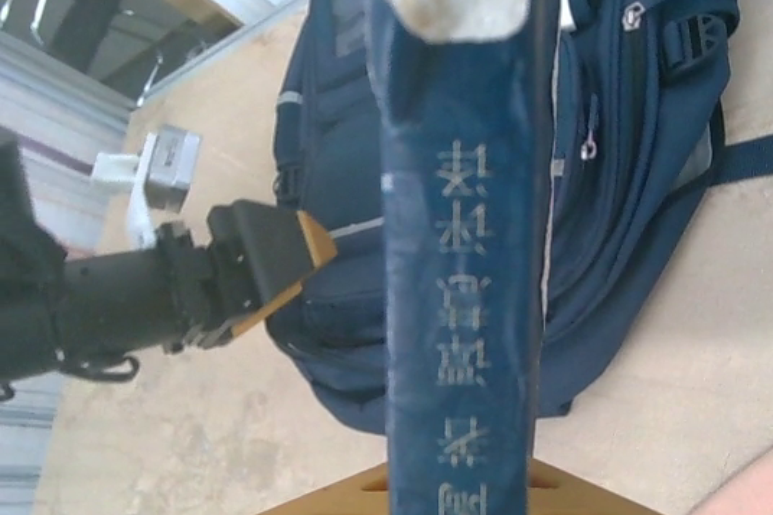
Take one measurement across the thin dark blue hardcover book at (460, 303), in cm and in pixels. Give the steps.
Actual size ~ 1.3 cm
Edges: (387, 303), (541, 303)
Size in pixels = 541 - 387 = 154 px
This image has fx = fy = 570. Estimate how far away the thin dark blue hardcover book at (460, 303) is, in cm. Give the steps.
Distance = focal length * actual size / size in pixels = 570 * 1.3 / 154 = 4.8 cm
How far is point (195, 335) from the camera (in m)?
0.304
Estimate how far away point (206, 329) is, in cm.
29.7
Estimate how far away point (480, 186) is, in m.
0.047
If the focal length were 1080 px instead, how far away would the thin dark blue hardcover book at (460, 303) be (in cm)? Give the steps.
Distance = focal length * actual size / size in pixels = 1080 * 1.3 / 154 = 9.1 cm
